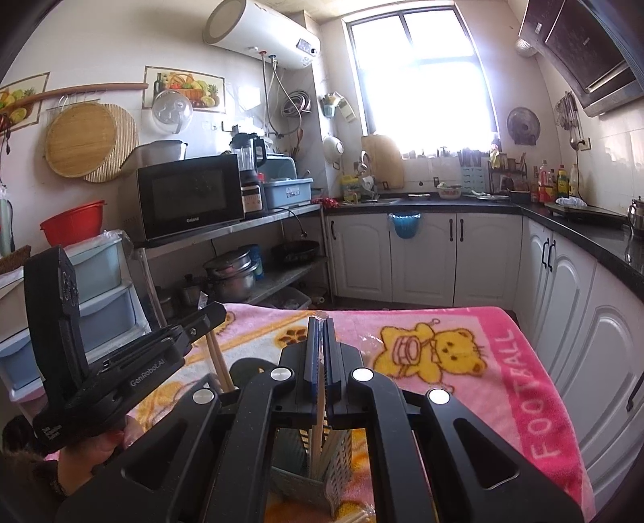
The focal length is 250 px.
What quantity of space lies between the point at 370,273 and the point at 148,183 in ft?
4.45

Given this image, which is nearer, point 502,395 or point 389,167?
point 502,395

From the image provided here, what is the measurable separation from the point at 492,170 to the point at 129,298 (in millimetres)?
2172

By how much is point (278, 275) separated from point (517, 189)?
5.591 ft

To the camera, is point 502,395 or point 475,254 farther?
point 475,254

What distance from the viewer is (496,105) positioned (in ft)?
3.96

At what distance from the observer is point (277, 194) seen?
4.312 ft

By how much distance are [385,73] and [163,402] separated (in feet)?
8.25

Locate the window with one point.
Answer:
[418,76]

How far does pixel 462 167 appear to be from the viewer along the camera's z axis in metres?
1.52

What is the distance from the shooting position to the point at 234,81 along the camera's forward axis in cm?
127.5

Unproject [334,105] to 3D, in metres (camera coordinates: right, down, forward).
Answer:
(0.123, -1.304, 1.721)

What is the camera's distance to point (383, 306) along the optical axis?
1.62 metres

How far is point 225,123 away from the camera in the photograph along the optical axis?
1.30m

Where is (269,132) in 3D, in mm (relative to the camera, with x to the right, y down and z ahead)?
(-375, -983, 1632)

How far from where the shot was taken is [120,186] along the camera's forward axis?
0.78m

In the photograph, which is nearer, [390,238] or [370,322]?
[370,322]

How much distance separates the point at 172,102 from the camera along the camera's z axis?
2.999ft
